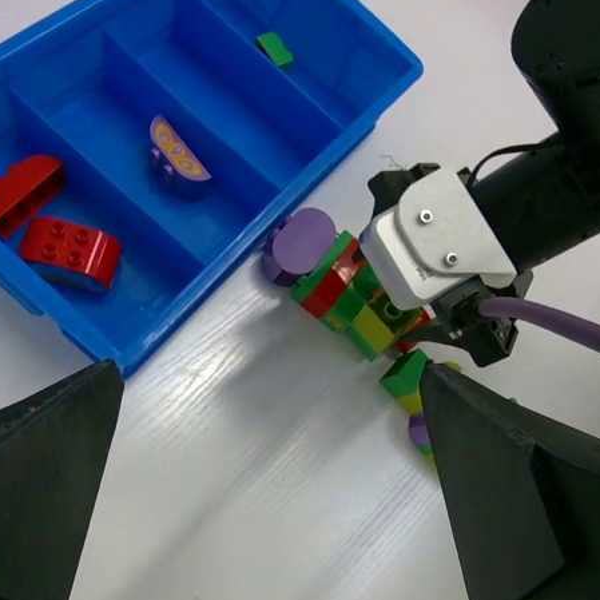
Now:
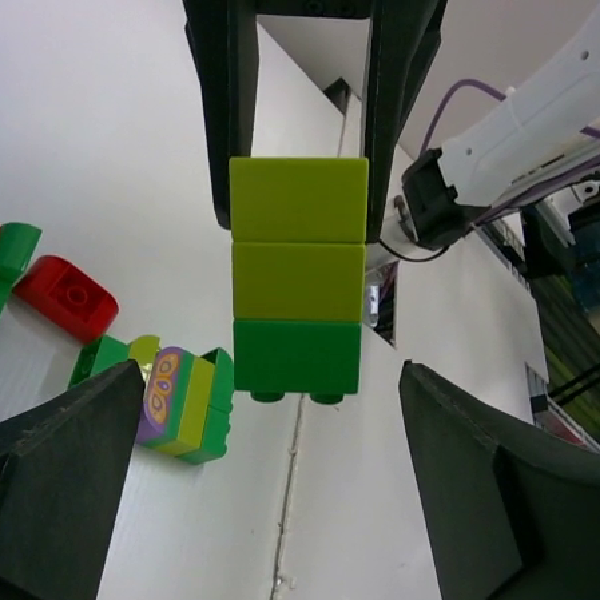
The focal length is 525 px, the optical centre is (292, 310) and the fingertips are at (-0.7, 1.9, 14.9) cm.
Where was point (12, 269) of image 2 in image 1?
[372, 284]
